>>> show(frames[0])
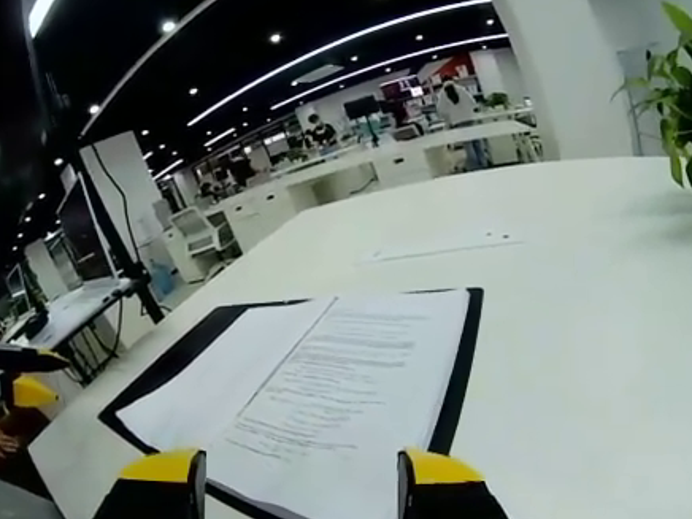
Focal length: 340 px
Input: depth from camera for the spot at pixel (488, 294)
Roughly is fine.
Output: 37 cm.
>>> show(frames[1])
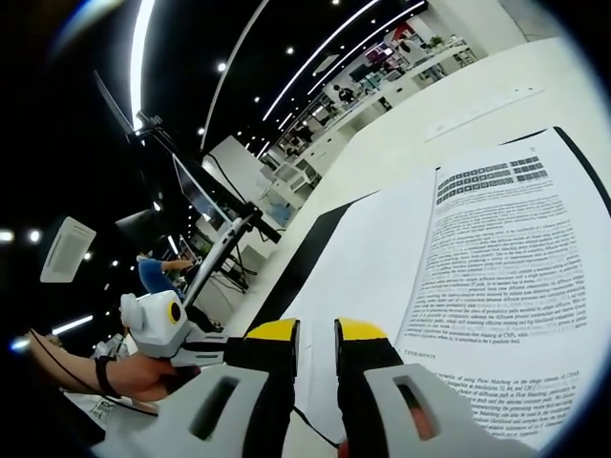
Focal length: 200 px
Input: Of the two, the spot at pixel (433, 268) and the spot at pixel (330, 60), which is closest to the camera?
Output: The spot at pixel (433, 268).
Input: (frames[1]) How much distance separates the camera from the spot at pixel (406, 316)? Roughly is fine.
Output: 13 cm.
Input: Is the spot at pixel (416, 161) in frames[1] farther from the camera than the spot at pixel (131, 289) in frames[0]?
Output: No.
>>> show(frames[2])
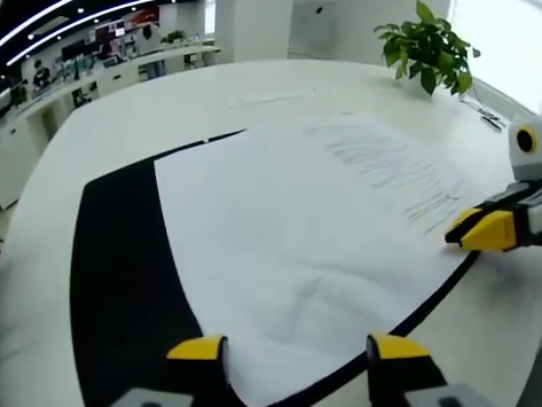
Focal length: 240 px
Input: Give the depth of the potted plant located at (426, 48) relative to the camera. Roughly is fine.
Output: 57 cm.
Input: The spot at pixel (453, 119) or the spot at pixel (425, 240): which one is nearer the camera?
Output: The spot at pixel (425, 240).
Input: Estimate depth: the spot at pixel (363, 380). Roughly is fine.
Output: 11 cm.
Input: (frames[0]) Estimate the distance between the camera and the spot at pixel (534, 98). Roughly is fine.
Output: 232 cm.
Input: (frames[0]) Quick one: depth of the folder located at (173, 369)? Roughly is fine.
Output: 44 cm.
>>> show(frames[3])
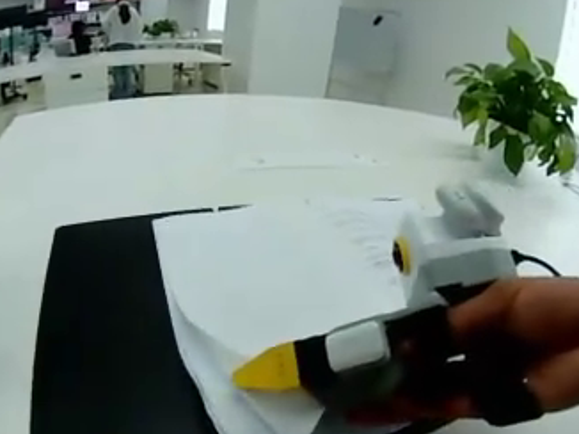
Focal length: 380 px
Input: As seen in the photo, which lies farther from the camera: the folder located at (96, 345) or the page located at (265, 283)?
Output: The page.
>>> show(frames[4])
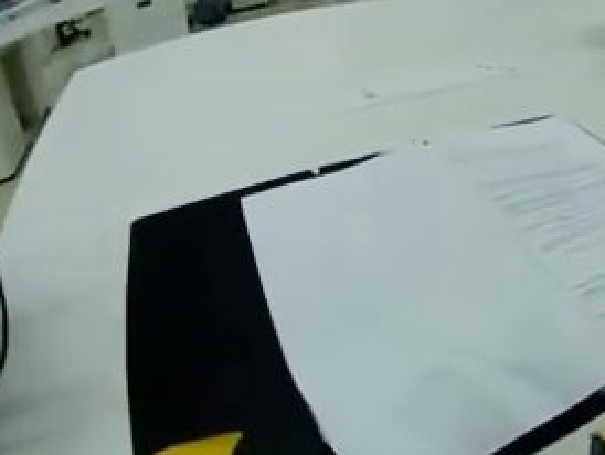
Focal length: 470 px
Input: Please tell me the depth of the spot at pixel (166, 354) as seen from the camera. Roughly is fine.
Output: 30 cm.
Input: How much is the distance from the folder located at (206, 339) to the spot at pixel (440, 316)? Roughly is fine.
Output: 16 cm.
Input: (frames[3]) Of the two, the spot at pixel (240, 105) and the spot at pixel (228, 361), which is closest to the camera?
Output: The spot at pixel (228, 361).
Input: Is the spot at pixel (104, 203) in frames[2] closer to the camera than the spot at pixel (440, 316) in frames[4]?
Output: Yes.
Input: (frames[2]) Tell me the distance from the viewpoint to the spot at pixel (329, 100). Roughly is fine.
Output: 49 cm.
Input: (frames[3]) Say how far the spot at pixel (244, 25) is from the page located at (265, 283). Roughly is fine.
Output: 289 cm.
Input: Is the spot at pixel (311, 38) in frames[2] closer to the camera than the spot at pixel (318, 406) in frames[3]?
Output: No.
